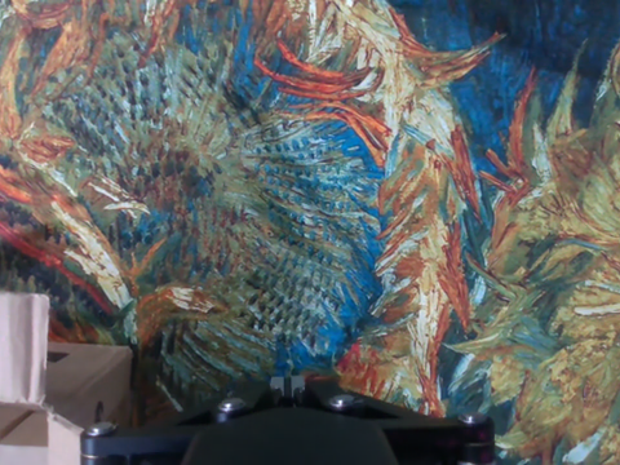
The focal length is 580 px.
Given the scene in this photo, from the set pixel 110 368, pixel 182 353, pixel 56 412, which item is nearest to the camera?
pixel 56 412

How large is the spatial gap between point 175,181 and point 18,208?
113 mm

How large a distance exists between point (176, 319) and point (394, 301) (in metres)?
0.158

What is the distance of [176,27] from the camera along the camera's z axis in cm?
42.3

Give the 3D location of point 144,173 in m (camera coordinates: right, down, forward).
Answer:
(-0.120, -0.043, 0.420)

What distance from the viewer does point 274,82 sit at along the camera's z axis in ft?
1.393

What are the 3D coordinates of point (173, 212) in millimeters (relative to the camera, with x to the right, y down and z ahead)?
(-99, -15, 421)

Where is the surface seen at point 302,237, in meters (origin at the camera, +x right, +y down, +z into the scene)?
(-0.005, 0.003, 0.418)

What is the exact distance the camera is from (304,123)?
424 millimetres

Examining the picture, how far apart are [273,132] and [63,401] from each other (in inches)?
8.87

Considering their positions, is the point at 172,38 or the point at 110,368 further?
the point at 172,38

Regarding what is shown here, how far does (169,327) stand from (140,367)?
3.5 centimetres

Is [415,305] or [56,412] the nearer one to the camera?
[56,412]

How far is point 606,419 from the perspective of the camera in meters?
0.423

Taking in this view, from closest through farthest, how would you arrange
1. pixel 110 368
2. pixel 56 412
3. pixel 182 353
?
pixel 56 412 < pixel 110 368 < pixel 182 353

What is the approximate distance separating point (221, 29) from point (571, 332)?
33.5 centimetres

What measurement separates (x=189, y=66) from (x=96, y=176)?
10.4cm

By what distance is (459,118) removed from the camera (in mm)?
427

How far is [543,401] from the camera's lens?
0.423 m

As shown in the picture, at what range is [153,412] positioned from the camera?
41.6cm

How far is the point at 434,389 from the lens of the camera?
0.419 meters

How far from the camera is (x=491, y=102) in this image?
16.86 inches

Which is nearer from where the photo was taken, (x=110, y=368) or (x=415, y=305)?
(x=110, y=368)
